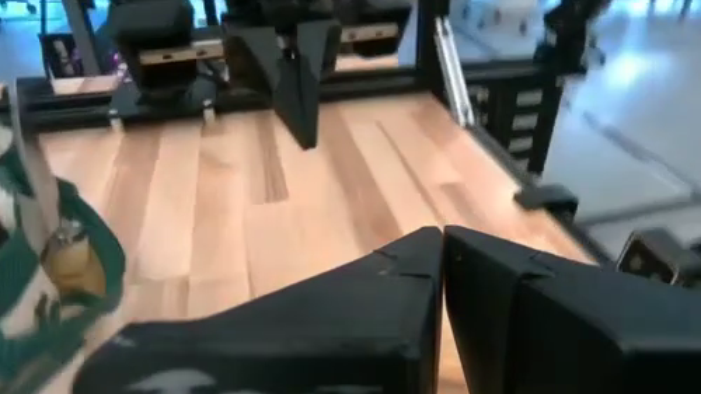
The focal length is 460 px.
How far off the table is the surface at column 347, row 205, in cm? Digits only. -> 0.0
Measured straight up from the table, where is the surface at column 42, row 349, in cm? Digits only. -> 9.1
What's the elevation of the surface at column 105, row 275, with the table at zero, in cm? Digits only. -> 8.3
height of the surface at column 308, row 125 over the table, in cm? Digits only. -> 13.7
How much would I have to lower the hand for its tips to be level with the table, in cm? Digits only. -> 18.6
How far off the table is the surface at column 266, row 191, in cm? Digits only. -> 0.0
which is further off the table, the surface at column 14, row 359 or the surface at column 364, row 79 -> surface at column 14, row 359
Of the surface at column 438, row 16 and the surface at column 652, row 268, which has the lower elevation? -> surface at column 652, row 268
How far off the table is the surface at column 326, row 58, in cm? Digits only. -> 16.7
